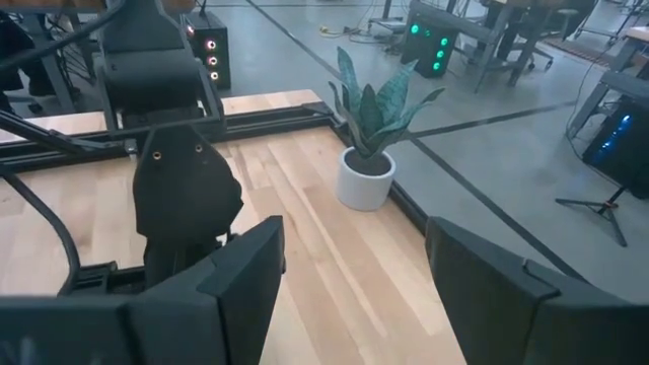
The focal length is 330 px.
In this image, the depth of the spot at pixel (460,311) is roughly 0.082 m.
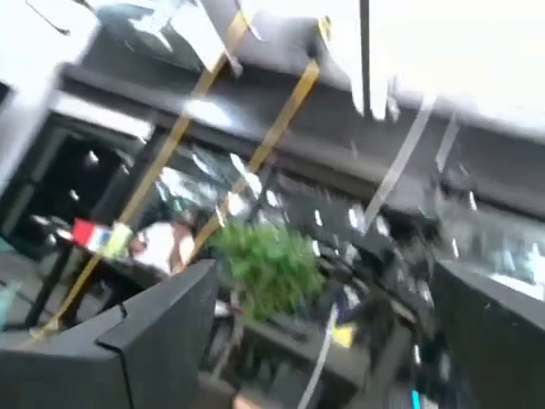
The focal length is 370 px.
In this image, the depth of the spot at pixel (193,36) is roughly 3.862 m.
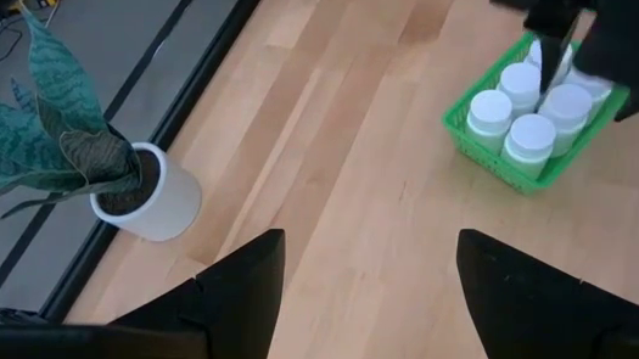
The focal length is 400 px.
In this image, the depth of the spot at pixel (220,54) is roughly 0.577 m.
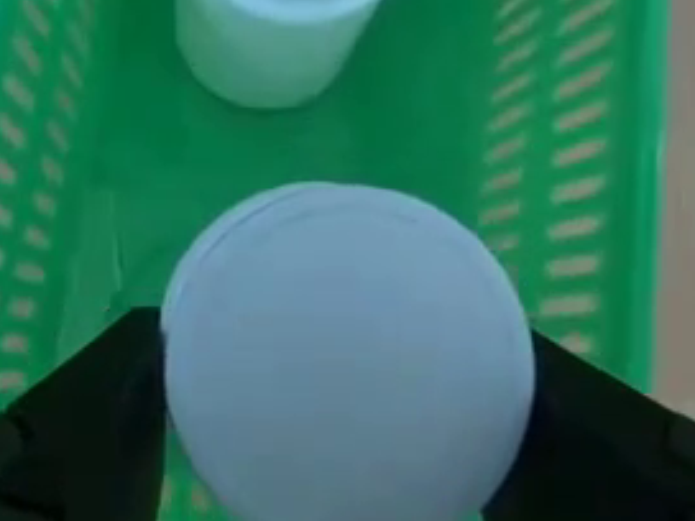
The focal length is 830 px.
In this image, the depth of the spot at pixel (680,126) is roughly 0.213 m.
